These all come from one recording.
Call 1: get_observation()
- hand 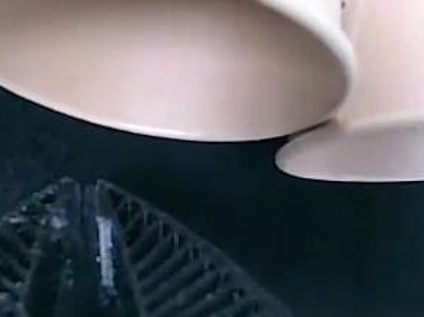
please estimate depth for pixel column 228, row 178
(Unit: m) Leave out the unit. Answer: 0.168
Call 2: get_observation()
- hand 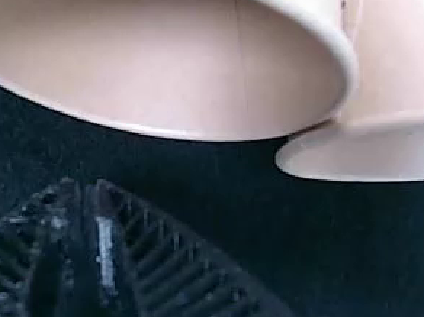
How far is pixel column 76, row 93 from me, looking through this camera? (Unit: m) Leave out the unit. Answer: 0.139
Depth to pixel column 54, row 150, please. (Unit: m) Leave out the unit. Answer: 0.153
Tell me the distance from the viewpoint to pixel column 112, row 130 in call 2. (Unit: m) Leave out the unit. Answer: 0.158
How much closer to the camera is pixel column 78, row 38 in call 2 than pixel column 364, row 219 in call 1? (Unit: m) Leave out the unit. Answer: 0.040
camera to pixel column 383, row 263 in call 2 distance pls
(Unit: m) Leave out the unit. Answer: 0.185
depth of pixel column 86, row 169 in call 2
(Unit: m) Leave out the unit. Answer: 0.155
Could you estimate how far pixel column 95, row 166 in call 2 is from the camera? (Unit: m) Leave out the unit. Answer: 0.156
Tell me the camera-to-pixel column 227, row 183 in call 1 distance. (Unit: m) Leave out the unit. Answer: 0.168
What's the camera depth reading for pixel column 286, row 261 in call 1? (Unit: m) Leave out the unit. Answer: 0.172
